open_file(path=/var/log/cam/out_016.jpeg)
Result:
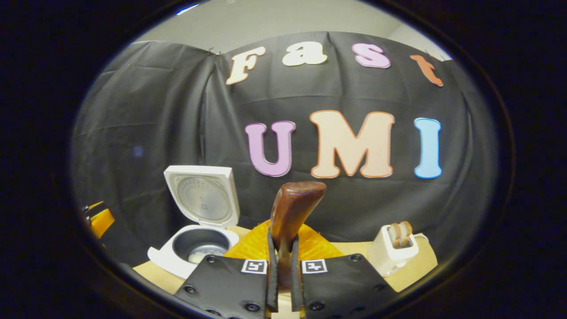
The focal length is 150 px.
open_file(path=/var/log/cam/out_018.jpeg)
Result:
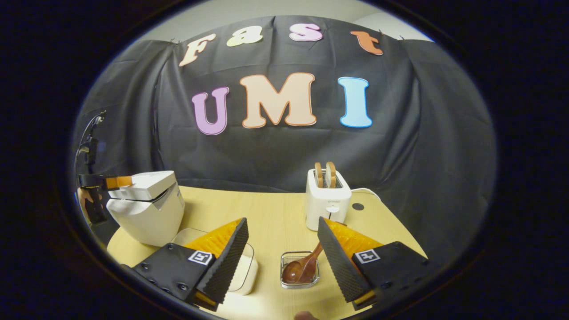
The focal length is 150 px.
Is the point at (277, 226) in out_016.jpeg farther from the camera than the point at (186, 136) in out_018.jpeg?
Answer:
No
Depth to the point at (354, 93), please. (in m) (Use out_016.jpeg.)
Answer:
0.506
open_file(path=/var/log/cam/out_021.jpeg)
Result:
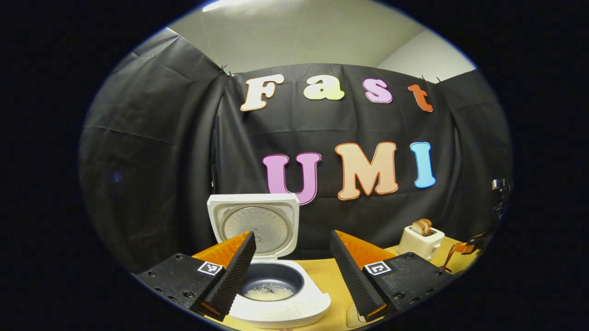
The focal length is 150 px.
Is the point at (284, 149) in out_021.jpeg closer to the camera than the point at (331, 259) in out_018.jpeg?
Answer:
No
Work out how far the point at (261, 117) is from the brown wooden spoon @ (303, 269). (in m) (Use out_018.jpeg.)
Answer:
0.704
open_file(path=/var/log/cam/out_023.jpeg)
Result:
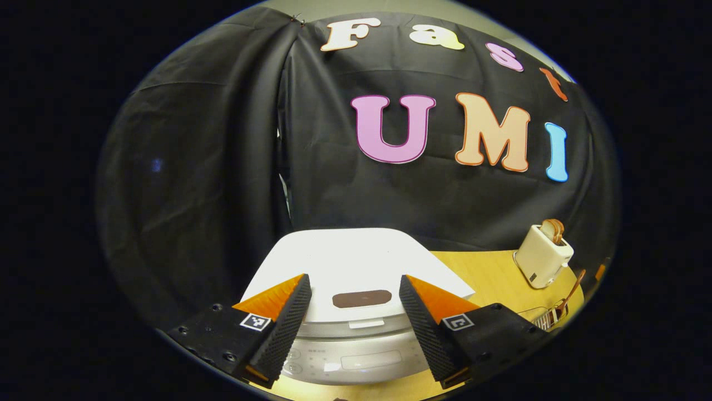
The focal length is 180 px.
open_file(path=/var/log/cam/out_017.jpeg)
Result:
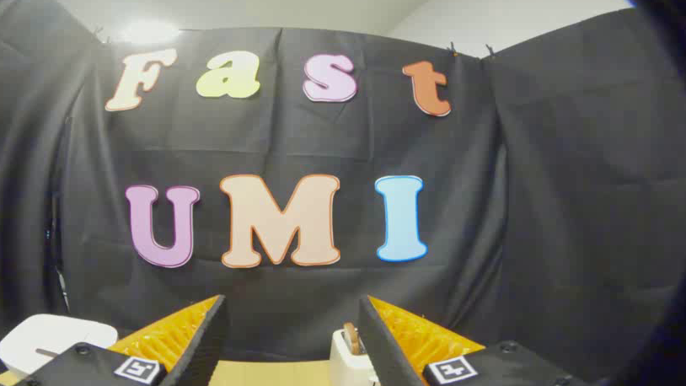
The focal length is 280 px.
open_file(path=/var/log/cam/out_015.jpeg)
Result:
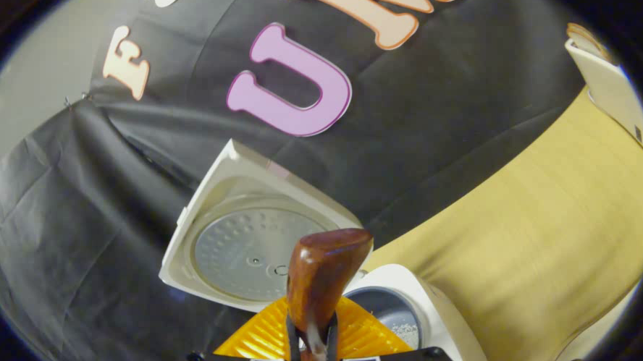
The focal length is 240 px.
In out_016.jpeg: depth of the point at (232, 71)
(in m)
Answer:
0.657
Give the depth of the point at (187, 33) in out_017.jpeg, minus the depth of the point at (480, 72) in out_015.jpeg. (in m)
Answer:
0.419
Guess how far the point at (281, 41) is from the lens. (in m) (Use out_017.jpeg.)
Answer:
0.948
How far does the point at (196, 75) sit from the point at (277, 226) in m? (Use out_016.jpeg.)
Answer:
1.264
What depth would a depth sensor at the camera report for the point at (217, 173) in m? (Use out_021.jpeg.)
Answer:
0.716
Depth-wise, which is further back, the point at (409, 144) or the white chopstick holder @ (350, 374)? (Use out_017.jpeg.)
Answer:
point at (409, 144)
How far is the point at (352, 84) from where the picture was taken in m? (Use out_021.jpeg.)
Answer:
0.671
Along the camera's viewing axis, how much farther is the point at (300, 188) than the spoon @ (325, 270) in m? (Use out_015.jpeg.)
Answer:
0.121
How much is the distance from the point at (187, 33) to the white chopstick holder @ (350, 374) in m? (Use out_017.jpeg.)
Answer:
1.381
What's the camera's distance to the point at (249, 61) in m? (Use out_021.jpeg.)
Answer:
0.804
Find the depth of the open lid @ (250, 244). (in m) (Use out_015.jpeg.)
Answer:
0.232
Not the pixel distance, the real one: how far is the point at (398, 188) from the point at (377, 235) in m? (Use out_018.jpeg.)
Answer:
0.504
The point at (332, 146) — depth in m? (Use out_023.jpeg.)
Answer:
0.622
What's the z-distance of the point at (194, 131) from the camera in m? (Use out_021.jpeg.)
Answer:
0.610
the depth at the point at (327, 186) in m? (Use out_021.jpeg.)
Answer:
0.677
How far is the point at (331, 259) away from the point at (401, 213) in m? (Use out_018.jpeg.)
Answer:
1.025
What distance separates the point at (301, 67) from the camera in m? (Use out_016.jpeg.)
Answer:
0.533
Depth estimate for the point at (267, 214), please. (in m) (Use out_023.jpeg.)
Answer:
0.617
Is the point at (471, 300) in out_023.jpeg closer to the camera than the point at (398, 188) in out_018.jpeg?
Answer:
Yes
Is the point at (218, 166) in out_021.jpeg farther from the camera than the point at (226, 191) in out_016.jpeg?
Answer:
Yes
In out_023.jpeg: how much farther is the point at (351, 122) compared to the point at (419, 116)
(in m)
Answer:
0.088
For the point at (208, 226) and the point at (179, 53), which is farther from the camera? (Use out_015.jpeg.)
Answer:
point at (179, 53)
